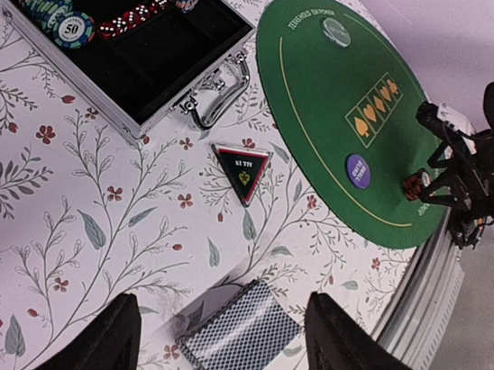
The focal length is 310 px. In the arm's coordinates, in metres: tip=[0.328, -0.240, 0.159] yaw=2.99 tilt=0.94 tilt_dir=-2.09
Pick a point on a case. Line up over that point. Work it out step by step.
Case: at (139, 76)
Spot straight below the gripper: (137, 289)
Error right in the image ≈ -0.020 m
Error up in the image ≈ 0.185 m
Image right, in the arm's axes = (cos(yaw), sin(yaw)) = (cos(2.99), sin(2.99)) = (-0.989, 0.151)
Image up, in the arm's axes = (-sin(yaw), cos(yaw)) = (-0.151, -0.989)
Move = error right · image right + error up · image up = -0.020 · (-0.989, 0.151) + 0.185 · (-0.151, -0.989) = (-0.008, -0.186) m
Target = tip + move = (0.328, -0.240) + (-0.008, -0.186) = (0.320, -0.426) m
Distance to move = √((-0.008)² + (-0.186)²) = 0.186 m
Lined up before the move (within 0.02 m)? 0.186 ≥ 0.02, so no
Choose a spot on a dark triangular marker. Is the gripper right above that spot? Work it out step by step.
Dark triangular marker: at (243, 166)
Spot straight below the gripper: (137, 289)
Error right in the image ≈ 0.095 m
Error up in the image ≈ 0.120 m
Image right, in the arm's axes = (cos(yaw), sin(yaw)) = (cos(2.99), sin(2.99)) = (-0.989, 0.151)
Image up, in the arm's axes = (-sin(yaw), cos(yaw)) = (-0.151, -0.989)
Move = error right · image right + error up · image up = 0.095 · (-0.989, 0.151) + 0.120 · (-0.151, -0.989) = (-0.112, -0.104) m
Target = tip + move = (0.328, -0.240) + (-0.112, -0.104) = (0.216, -0.344) m
Distance to move = √((-0.112)² + (-0.104)²) = 0.153 m
Lined up (within 0.02 m)? 0.153 ≥ 0.02, so no
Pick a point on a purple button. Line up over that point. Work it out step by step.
Purple button: at (357, 166)
Spot straight below the gripper: (137, 289)
Error right in the image ≈ 0.267 m
Error up in the image ≈ 0.145 m
Image right, in the arm's axes = (cos(yaw), sin(yaw)) = (cos(2.99), sin(2.99)) = (-0.989, 0.151)
Image up, in the arm's axes = (-sin(yaw), cos(yaw)) = (-0.151, -0.989)
Move = error right · image right + error up · image up = 0.267 · (-0.989, 0.151) + 0.145 · (-0.151, -0.989) = (-0.286, -0.103) m
Target = tip + move = (0.328, -0.240) + (-0.286, -0.103) = (0.042, -0.343) m
Distance to move = √((-0.286)² + (-0.103)²) = 0.304 m
Lined up before the move (within 0.02 m)? 0.304 ≥ 0.02, so no
